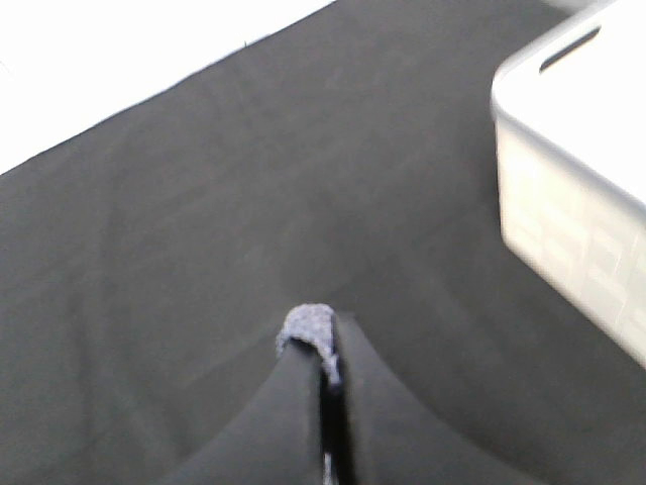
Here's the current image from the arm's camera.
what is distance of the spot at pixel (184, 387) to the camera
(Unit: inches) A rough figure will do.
~23 inches

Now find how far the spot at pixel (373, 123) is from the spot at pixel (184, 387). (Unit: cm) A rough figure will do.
~46 centimeters

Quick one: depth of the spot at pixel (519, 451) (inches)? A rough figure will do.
~18 inches

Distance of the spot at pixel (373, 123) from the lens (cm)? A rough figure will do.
~76 centimeters

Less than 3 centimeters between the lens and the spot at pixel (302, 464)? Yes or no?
No

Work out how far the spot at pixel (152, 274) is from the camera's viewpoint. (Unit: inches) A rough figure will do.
~27 inches

